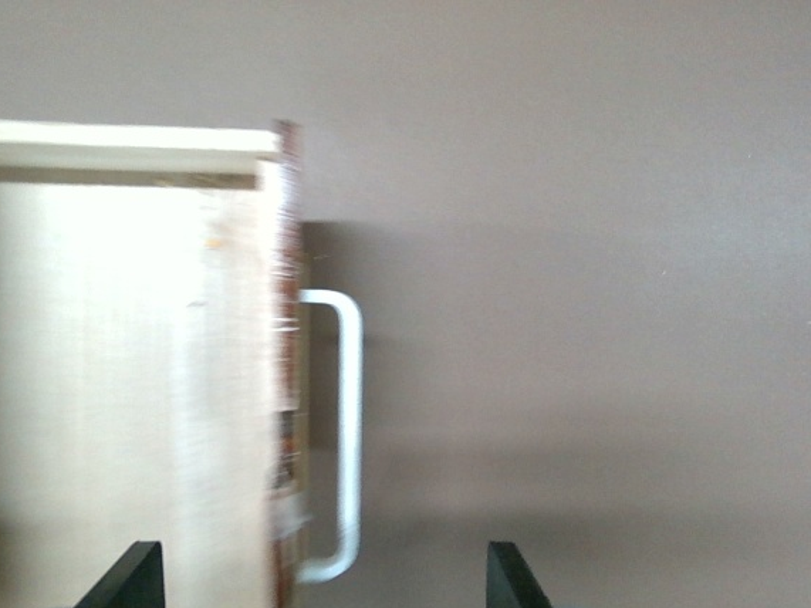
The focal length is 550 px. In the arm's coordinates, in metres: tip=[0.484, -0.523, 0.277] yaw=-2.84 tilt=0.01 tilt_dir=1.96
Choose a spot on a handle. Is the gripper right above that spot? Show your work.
Handle: at (345, 426)
Where the gripper would land: (348, 389)
Offset right in the picture ≈ -0.003 m
Offset up in the picture ≈ -0.030 m
Picture right, in the arm's axes = (cos(yaw), sin(yaw)) = (cos(-2.84), sin(-2.84)) = (-0.955, -0.297)
Picture up, in the arm's axes = (-sin(yaw), cos(yaw)) = (0.297, -0.955)
Move = offset right · picture right + offset up · picture up = -0.003 · (-0.955, -0.297) + (-0.030) · (0.297, -0.955) = (-0.006, 0.030) m
Target = tip + move = (0.484, -0.523) + (-0.006, 0.030) = (0.478, -0.493) m
Distance to move = √((-0.006)² + 0.030²) = 0.031 m
Lined up (within 0.02 m)? 0.031 ≥ 0.02, so no
